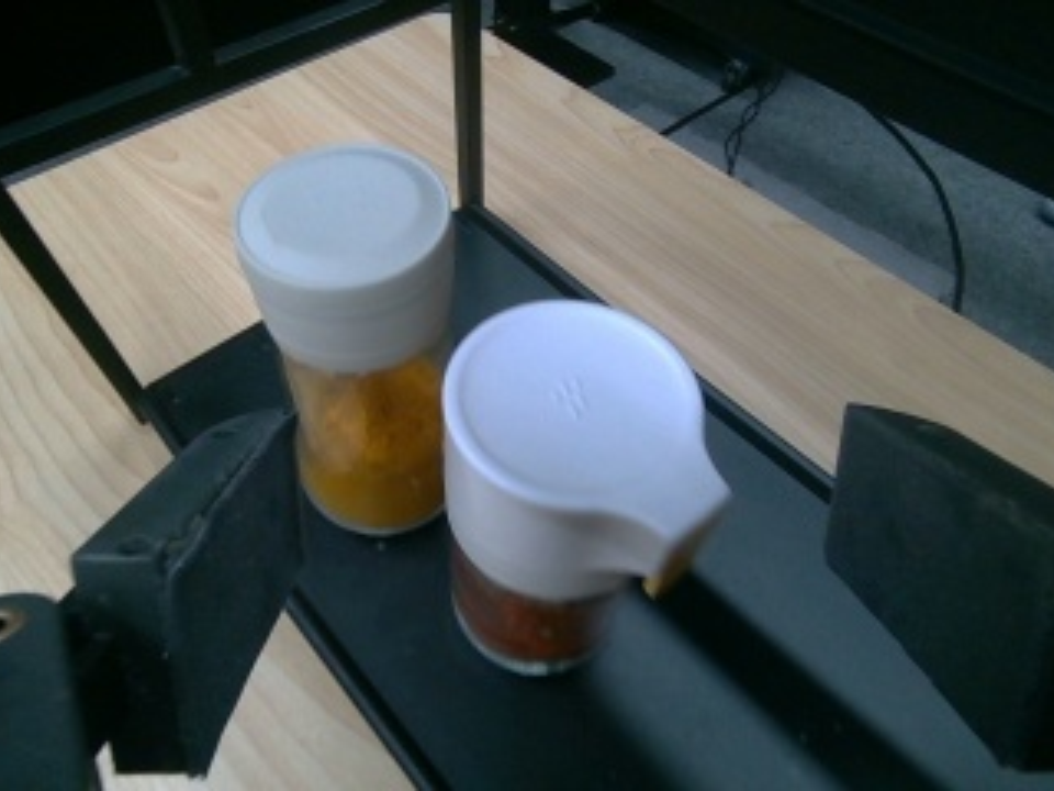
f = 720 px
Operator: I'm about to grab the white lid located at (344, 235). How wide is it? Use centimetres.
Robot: Roughly 5.2 cm.
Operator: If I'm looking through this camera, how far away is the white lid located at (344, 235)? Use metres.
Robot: Roughly 0.179 m from the viewpoint.
